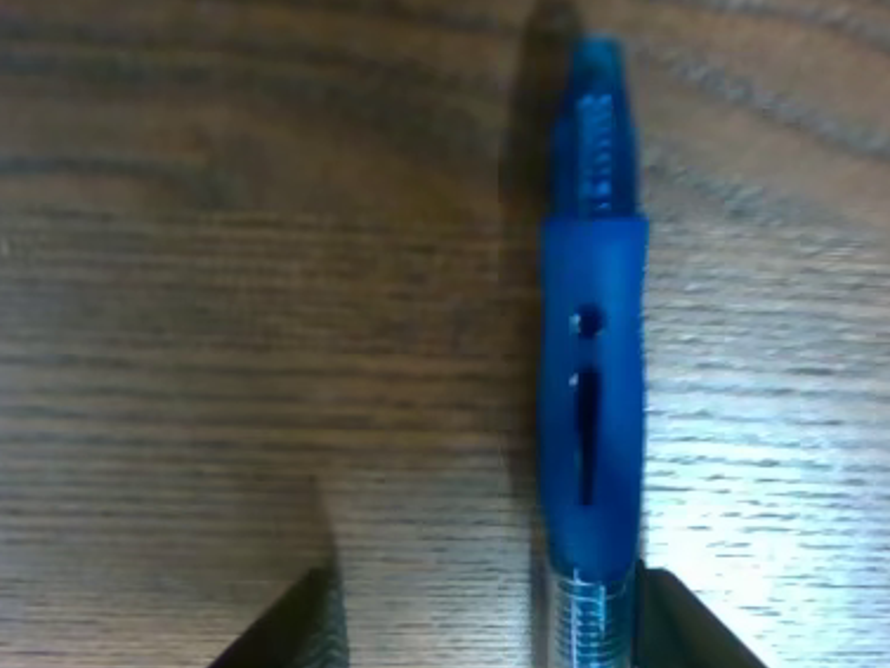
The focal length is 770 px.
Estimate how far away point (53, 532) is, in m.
0.092
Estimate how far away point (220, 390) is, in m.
0.089
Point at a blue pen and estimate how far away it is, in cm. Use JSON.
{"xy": [596, 227], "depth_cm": 7.7}
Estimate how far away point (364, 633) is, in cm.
9.9
